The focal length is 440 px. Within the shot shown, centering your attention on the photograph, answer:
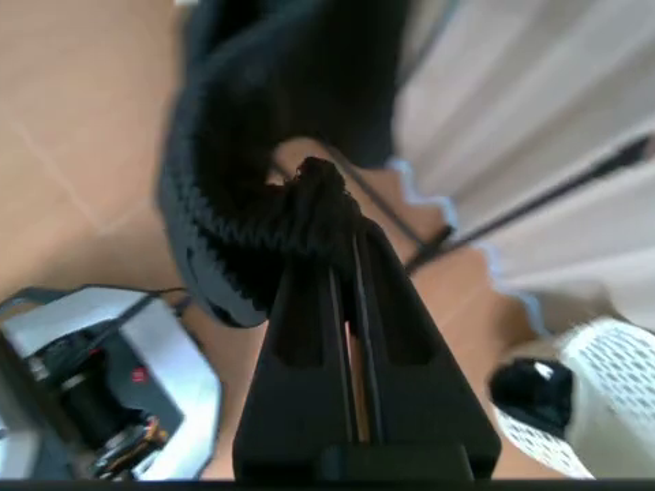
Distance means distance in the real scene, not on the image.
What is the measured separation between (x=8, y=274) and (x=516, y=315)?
1.48 metres

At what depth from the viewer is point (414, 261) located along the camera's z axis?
135.7 centimetres

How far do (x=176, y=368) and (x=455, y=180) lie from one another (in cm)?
88.8

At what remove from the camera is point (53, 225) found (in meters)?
1.20

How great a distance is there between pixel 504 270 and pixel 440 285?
0.20m

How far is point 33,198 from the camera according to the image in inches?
47.22

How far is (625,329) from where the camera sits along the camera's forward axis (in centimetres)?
112.6

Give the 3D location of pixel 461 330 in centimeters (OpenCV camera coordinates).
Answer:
(40.4, 25.7, 136.1)

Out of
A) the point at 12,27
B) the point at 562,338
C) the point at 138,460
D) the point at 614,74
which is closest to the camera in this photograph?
the point at 614,74

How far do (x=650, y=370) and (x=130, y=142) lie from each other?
1.56m

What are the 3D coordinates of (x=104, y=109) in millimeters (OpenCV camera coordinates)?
(-673, -410, 1297)

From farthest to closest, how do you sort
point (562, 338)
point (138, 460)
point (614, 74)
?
point (562, 338) → point (138, 460) → point (614, 74)

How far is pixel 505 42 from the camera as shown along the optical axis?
2.902 feet

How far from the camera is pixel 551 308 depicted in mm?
1345

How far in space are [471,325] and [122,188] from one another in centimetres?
111.5

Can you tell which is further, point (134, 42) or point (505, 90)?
point (134, 42)

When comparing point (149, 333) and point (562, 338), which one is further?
point (562, 338)

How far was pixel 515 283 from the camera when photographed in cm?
132.7

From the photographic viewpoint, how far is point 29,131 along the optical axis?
123.6 cm

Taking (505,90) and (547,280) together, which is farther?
(547,280)

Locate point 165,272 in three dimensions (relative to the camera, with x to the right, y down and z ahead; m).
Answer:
(-0.456, 0.075, 1.228)

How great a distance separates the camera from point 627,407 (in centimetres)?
126.1

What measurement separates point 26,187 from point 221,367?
29.54 inches
